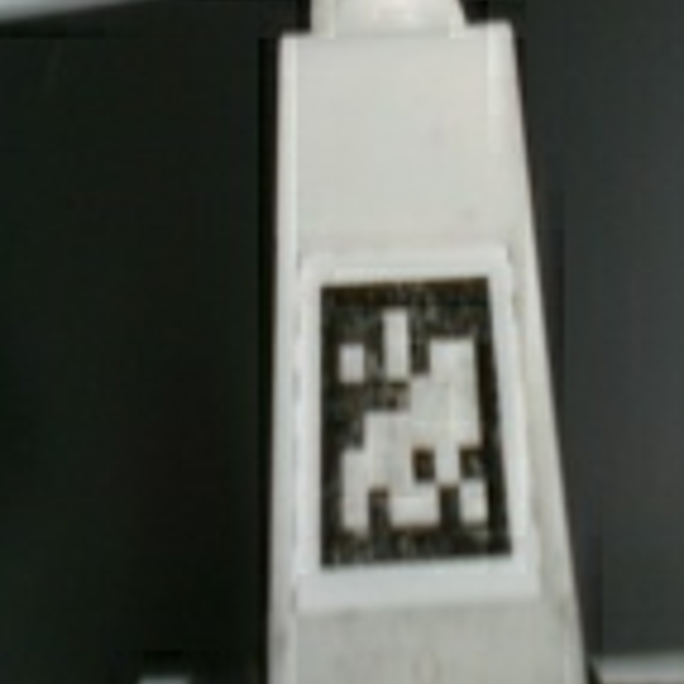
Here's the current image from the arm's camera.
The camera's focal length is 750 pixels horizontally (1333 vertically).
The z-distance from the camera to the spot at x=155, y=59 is 206 mm.
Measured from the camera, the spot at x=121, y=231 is 198 mm away.
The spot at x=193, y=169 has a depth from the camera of 199 mm.
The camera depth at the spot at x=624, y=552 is 176 mm.
